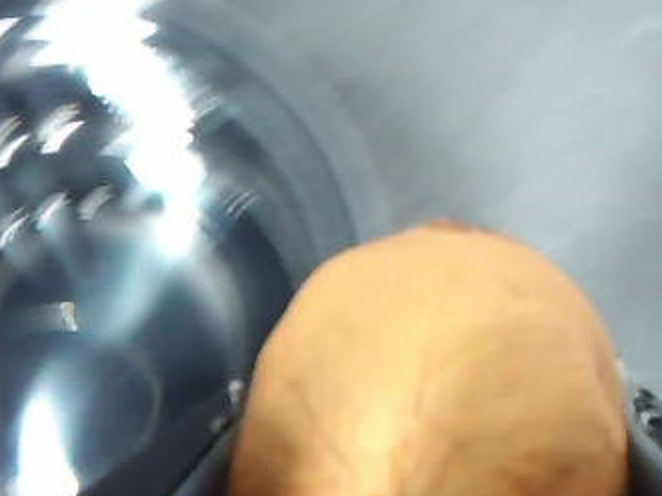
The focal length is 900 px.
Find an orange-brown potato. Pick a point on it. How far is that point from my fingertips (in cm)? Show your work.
Where the fingertips would meet: at (427, 409), depth ≈ 13.4 cm
Orange-brown potato: at (427, 473), depth ≈ 9.0 cm
Forward = object depth - fingertip depth = 9.0 - 13.4 = -4.4 cm
Right of the fingertips ≈ 0.0 cm
Down from the fingertips ≈ -0.2 cm
Total distance = √(forward² + right² + down²) = √((-4.4)² + 0.0² + (-0.2)²) = 4.4 cm
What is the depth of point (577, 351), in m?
0.10
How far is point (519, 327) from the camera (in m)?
0.10
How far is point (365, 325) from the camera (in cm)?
10.1
